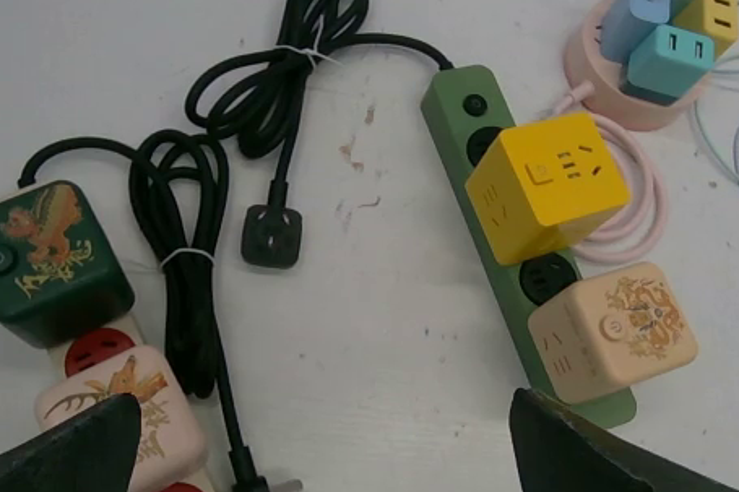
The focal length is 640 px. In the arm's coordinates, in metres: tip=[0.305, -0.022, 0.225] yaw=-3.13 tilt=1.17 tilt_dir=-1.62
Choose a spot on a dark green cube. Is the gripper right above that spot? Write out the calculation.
Dark green cube: pixel (43, 260)
Spot straight below the gripper: (291, 460)
Offset right in the image ≈ -0.115 m
Offset up in the image ≈ 0.078 m
Image right, in the arm's axes = (cos(yaw), sin(yaw)) = (cos(-3.13), sin(-3.13)) = (-1.000, -0.012)
Image up, in the arm's axes = (-sin(yaw), cos(yaw)) = (0.012, -1.000)
Move = offset right × image right + offset up × image up = -0.115 × (-1.000, -0.012) + 0.078 × (0.012, -1.000) = (0.116, -0.077) m
New position = tip + move = (0.305, -0.022) + (0.116, -0.077) = (0.421, -0.099) m
Distance to move = √(0.116² + (-0.077)²) = 0.139 m
Lined up (within 0.02 m)? 0.139 ≥ 0.02, so no
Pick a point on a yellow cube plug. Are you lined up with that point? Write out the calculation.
Yellow cube plug: pixel (548, 182)
Spot straight below the gripper: (291, 460)
Offset right in the image ≈ 0.126 m
Offset up in the image ≈ 0.137 m
Image right, in the arm's axes = (cos(yaw), sin(yaw)) = (cos(-3.13), sin(-3.13)) = (-1.000, -0.012)
Image up, in the arm's axes = (-sin(yaw), cos(yaw)) = (0.012, -1.000)
Move = offset right × image right + offset up × image up = 0.126 × (-1.000, -0.012) + 0.137 × (0.012, -1.000) = (-0.124, -0.139) m
New position = tip + move = (0.305, -0.022) + (-0.124, -0.139) = (0.181, -0.161) m
Distance to move = √((-0.124)² + (-0.139)²) = 0.186 m
Lined up (within 0.02 m)? 0.186 ≥ 0.02, so no
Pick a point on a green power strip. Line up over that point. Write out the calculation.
Green power strip: pixel (465, 106)
Spot straight below the gripper: (291, 460)
Offset right in the image ≈ 0.104 m
Offset up in the image ≈ 0.221 m
Image right, in the arm's axes = (cos(yaw), sin(yaw)) = (cos(-3.13), sin(-3.13)) = (-1.000, -0.012)
Image up, in the arm's axes = (-sin(yaw), cos(yaw)) = (0.012, -1.000)
Move = offset right × image right + offset up × image up = 0.104 × (-1.000, -0.012) + 0.221 × (0.012, -1.000) = (-0.101, -0.222) m
New position = tip + move = (0.305, -0.022) + (-0.101, -0.222) = (0.204, -0.244) m
Distance to move = √((-0.101)² + (-0.222)²) = 0.244 m
Lined up already (within 0.02 m)? 0.244 ≥ 0.02, so no
